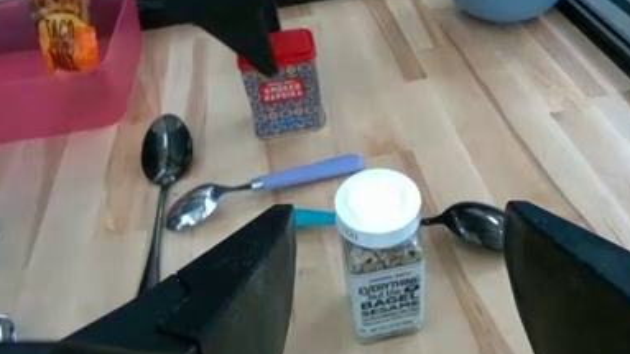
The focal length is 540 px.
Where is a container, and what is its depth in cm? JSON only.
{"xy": [282, 94], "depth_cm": 46.0}
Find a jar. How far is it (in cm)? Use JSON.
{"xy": [375, 200], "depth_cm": 27.7}
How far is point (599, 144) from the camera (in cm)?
44.9
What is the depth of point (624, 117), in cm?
47.2
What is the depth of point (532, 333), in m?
0.103
